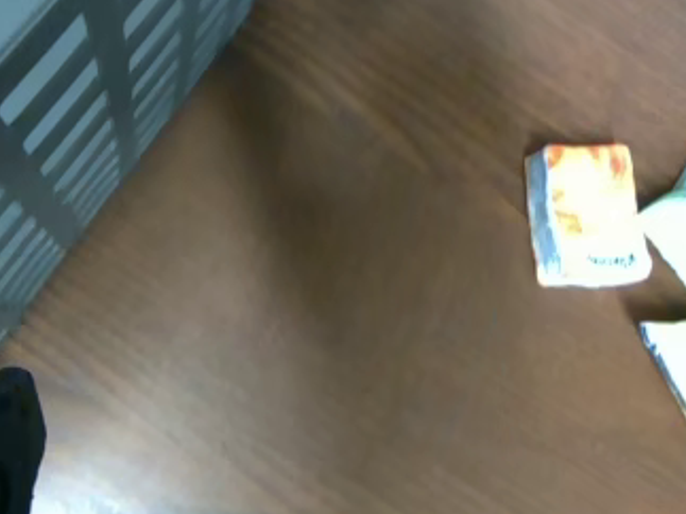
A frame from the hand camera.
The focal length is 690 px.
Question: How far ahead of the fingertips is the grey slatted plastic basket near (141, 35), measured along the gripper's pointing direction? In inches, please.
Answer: 4.2

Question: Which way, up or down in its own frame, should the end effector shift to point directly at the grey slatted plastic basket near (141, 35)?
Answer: up

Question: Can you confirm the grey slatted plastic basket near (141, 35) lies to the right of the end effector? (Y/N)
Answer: N

